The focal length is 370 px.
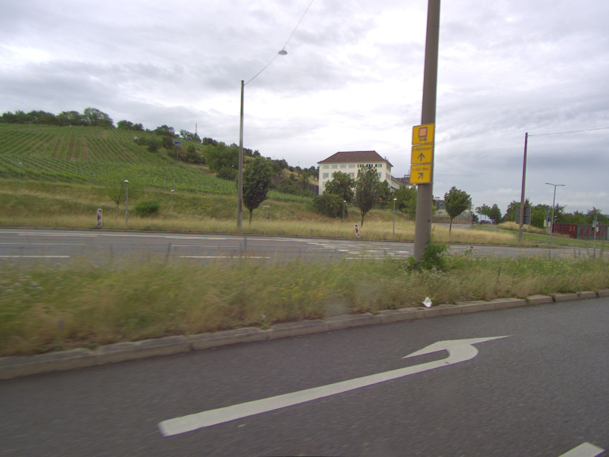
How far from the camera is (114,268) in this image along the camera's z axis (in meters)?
7.18

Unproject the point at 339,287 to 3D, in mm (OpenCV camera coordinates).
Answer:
(661, 1054, 6993)

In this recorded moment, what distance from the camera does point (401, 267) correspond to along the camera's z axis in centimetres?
875

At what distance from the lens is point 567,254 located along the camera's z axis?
39.9ft

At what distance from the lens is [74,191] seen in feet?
170

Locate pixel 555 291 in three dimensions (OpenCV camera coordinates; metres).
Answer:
(5.86, 1.41, 8.73)

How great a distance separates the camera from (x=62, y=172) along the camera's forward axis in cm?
6362

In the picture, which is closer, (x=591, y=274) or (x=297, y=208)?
(x=591, y=274)

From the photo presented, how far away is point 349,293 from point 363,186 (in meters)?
36.6

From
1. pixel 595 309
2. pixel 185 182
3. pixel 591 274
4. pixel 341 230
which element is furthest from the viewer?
pixel 185 182

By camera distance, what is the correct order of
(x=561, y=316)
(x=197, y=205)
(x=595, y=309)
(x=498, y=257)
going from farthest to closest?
(x=197, y=205)
(x=498, y=257)
(x=595, y=309)
(x=561, y=316)

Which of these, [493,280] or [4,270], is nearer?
[4,270]

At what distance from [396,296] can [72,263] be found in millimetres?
5592

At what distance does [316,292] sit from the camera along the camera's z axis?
18.6 ft

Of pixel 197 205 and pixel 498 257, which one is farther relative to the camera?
pixel 197 205

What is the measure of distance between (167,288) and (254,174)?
31246mm

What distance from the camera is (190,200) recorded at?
57.3m

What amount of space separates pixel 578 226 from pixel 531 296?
79084mm

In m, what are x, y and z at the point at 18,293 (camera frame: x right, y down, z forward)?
(-3.58, 0.79, 4.69)

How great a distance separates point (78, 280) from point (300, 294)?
3.41m

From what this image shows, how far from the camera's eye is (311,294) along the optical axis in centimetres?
563

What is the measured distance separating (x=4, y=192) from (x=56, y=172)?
26.8 meters

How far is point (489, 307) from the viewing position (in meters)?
7.40
